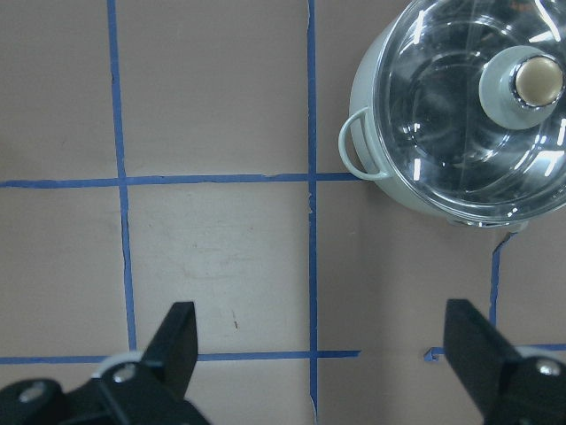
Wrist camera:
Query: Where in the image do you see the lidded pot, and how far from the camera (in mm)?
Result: column 381, row 168, 407 millimeters
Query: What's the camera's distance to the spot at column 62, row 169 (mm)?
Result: The spot at column 62, row 169 sits about 523 millimeters away.
